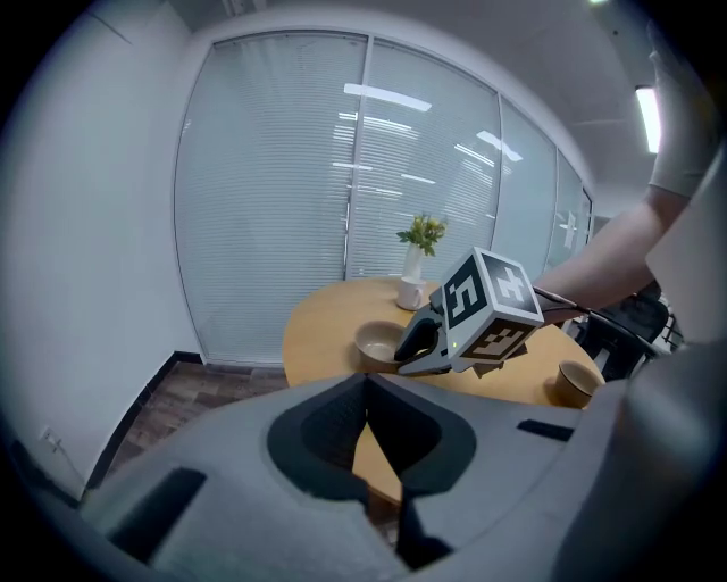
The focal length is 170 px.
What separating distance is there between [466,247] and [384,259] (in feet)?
2.027

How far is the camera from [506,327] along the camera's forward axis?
104 mm

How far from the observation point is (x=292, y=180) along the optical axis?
759 mm

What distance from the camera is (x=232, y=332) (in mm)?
973

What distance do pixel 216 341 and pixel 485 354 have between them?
4.758ft

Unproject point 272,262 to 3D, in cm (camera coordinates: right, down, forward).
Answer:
(-51.0, -16.7, 88.6)

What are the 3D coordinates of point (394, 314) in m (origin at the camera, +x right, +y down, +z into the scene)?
(0.093, 0.067, 0.505)

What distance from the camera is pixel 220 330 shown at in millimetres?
950

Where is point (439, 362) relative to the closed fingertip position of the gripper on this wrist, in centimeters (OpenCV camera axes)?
(7.8, 2.7, 6.8)

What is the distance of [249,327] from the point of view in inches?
38.96

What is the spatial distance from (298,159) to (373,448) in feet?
3.582

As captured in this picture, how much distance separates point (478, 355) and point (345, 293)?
53.3 cm

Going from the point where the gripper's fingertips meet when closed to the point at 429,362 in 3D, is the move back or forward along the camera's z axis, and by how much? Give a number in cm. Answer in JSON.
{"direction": "forward", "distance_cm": 8.1}

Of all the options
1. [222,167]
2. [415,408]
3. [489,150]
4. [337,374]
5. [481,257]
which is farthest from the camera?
[489,150]

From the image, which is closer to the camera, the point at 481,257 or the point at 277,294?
the point at 481,257

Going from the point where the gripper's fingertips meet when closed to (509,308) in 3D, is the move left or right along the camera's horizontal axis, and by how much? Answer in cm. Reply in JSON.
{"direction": "right", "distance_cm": 9.3}

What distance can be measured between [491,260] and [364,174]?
930 millimetres

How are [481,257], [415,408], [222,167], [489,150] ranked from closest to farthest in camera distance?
[415,408] < [481,257] < [222,167] < [489,150]

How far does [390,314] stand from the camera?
1.648 ft

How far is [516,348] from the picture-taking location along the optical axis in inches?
4.71

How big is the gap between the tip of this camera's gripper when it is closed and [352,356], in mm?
223

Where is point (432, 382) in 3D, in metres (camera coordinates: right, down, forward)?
(0.119, 0.157, 0.265)

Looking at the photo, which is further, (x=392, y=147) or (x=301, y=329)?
(x=392, y=147)

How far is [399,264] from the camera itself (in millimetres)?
1041

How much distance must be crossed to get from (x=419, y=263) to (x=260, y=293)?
0.888 meters

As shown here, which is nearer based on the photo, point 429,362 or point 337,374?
point 429,362

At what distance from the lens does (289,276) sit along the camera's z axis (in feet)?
3.077
